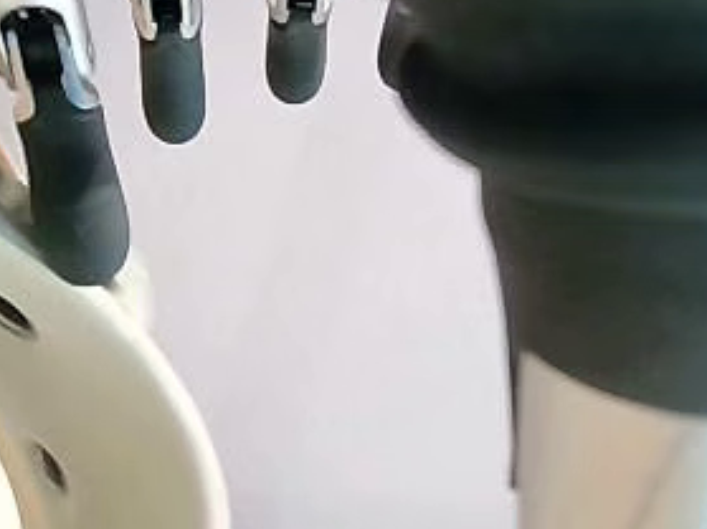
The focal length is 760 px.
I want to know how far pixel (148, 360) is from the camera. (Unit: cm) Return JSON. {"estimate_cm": 10.9}
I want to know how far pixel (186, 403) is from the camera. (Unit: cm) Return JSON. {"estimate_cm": 11.6}
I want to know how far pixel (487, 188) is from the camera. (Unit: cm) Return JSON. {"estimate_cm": 6.4}
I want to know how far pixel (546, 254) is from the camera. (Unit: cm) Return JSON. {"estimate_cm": 6.3}
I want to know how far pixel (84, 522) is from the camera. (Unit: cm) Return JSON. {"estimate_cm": 14.1}
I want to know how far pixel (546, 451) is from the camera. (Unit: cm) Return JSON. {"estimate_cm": 7.5}
